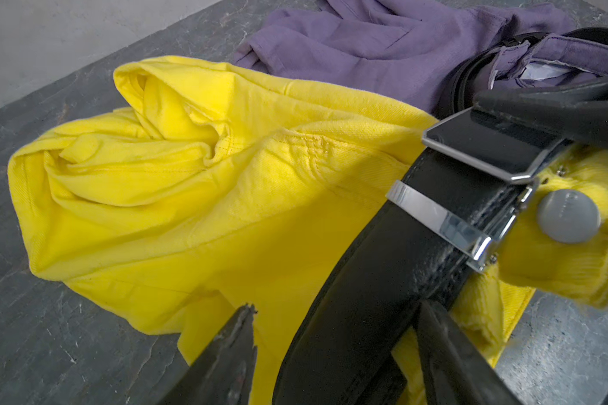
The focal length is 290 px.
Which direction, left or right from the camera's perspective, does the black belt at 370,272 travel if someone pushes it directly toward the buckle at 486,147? right
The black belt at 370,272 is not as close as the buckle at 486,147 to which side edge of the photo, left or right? right
